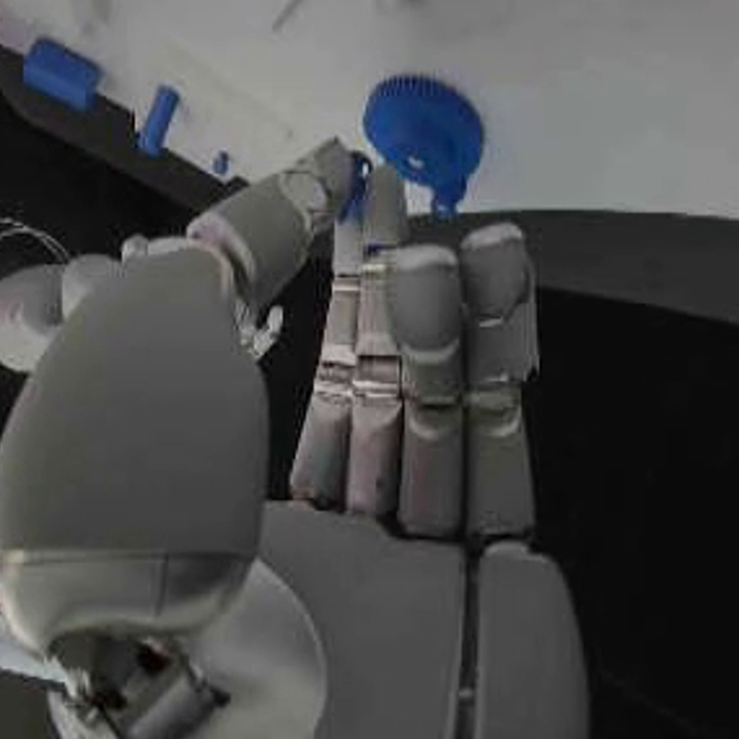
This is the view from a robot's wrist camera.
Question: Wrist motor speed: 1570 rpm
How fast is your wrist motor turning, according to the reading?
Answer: The wrist motor is turning at 1570 rpm.

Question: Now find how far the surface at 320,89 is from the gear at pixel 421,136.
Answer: approx. 61 mm

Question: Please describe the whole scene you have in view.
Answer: Your grey, jointed hand fills much of the view, with its thumb and fingers extended toward a pale surface. A round blue part with a ridged edge is just beyond the fingertips, and a few smaller blue pieces are off to the left. The area below and to the right of the pale surface is dark.

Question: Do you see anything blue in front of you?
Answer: Yes, several blue parts.

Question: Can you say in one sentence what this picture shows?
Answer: A grey robotic hand reaches toward a light surface with several blue parts on it, including a round one with a toothed edge.

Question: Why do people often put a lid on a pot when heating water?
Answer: A lid keeps heat and steam in, so the water heats up faster.

